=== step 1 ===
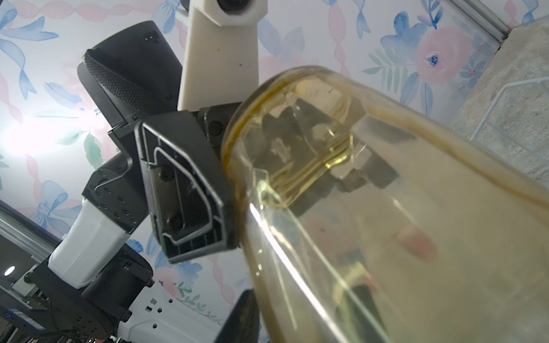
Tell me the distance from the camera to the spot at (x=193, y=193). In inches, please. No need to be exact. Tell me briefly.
6 in or so.
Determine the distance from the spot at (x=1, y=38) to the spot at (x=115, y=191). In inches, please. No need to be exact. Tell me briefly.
Close to 26 in.
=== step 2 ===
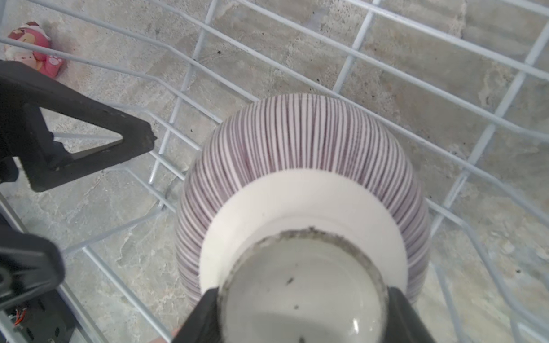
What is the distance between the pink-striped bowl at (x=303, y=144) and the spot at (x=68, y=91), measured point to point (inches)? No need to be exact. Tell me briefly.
~5 in
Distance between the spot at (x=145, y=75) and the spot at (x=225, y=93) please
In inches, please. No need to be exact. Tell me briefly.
Just about 3 in.
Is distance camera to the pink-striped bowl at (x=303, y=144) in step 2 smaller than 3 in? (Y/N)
N
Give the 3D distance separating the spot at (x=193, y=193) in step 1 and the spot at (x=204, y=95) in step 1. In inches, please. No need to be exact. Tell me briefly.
About 2 in apart.
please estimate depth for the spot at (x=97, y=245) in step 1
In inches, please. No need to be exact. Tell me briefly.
Its depth is about 14 in.
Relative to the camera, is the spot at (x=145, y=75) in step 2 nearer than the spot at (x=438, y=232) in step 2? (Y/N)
N
